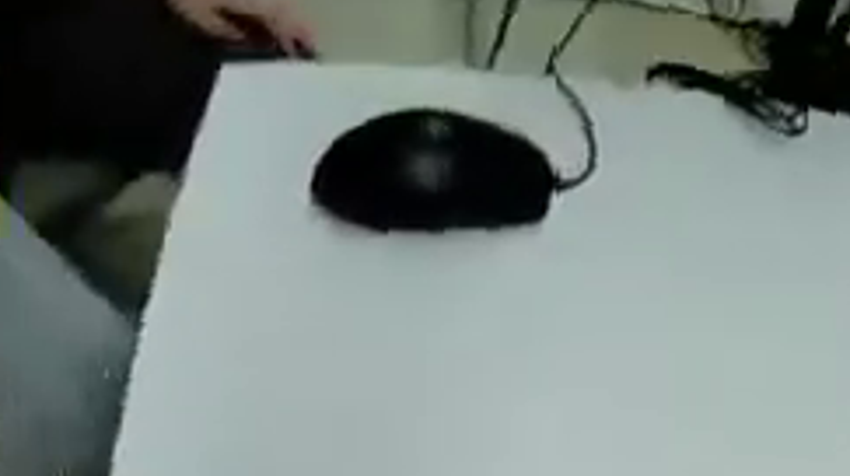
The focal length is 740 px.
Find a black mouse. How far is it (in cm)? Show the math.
Pixel: (407, 173)
Edges: (316, 169), (550, 169)
Apparent span = 550 − 316 = 234 px
Actual span ≈ 11.1 cm
Depth = focal length × actual span ÷ apparent span = 740 × 11.1 ÷ 234 = 35.1 cm
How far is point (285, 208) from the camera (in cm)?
35.1
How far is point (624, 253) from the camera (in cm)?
34.5
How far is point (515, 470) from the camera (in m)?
0.280
